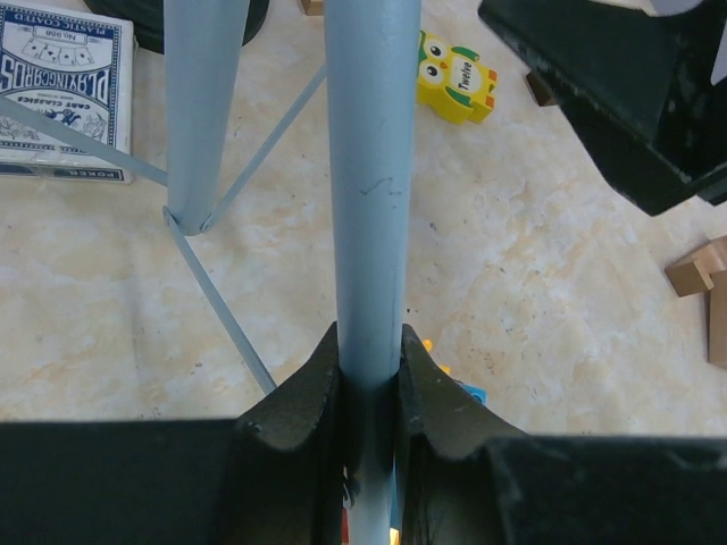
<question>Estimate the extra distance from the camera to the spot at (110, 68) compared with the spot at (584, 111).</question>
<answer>Roughly 11.3 cm.</answer>
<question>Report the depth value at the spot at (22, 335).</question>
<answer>Roughly 22.3 cm.</answer>
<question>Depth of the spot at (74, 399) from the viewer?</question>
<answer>Roughly 22.3 cm.</answer>
